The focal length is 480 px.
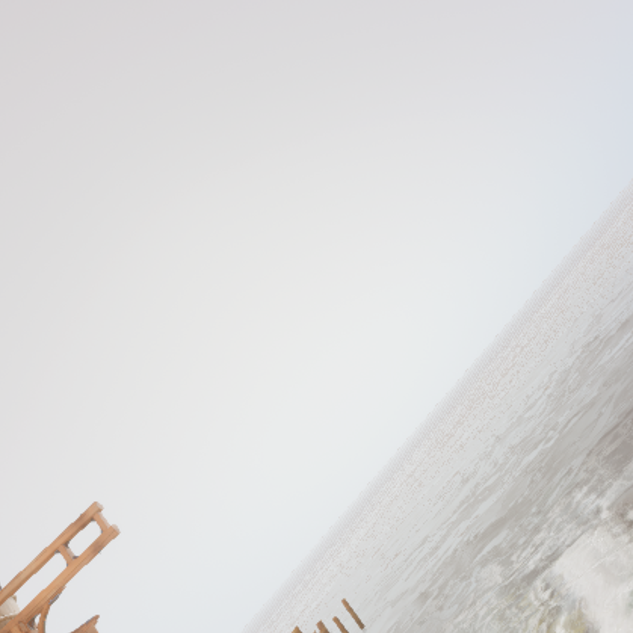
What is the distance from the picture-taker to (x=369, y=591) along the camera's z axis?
104ft

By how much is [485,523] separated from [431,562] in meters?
4.67

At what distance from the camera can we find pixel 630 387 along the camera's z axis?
49.4 feet

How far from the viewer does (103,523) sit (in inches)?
550

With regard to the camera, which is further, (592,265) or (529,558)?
(592,265)

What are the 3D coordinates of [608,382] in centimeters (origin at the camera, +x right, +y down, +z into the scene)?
(1107, 242, 1770)

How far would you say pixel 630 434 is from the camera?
12468 millimetres

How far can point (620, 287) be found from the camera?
103ft

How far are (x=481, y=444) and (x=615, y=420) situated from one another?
22.2 m

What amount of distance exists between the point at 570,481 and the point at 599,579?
21.2 feet

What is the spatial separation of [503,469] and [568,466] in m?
8.32

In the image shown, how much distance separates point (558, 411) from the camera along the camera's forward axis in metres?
21.5

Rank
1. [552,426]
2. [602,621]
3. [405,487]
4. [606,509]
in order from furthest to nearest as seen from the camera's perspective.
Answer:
[405,487]
[552,426]
[606,509]
[602,621]

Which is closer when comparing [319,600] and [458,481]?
[458,481]

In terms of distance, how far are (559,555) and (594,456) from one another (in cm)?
358

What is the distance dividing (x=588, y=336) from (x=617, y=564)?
940 inches

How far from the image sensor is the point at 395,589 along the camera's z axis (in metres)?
25.2

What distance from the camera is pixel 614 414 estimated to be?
1466cm

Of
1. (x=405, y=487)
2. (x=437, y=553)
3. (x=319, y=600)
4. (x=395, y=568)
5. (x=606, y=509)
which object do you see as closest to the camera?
(x=606, y=509)

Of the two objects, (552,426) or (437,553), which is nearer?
(552,426)

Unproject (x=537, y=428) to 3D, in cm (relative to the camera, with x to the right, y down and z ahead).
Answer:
(1061, 517, 2297)

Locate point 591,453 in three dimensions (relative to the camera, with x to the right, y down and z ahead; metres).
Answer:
(8.11, 3.93, 14.06)

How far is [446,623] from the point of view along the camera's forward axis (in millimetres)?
15113
